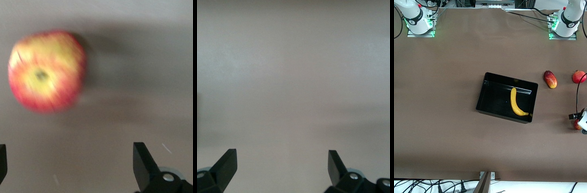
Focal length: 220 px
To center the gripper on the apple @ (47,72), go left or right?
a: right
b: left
b
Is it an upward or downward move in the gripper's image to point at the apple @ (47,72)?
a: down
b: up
b
